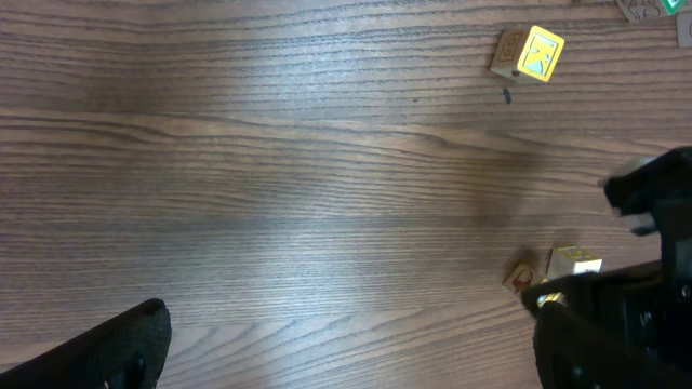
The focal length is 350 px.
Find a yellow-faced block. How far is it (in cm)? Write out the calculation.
Location: (530, 47)
Opposite edges: (500, 42), (555, 64)
Size in the image = √((555 - 500)² + (64 - 42)²) = 59 px
Actual size ≈ 4.1 cm
Depth = focal length × actual size / size in the image = 350 × 4.1 / 59 = 24.3 cm
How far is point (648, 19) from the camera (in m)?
0.287
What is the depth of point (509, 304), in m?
0.350
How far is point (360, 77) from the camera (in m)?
0.243
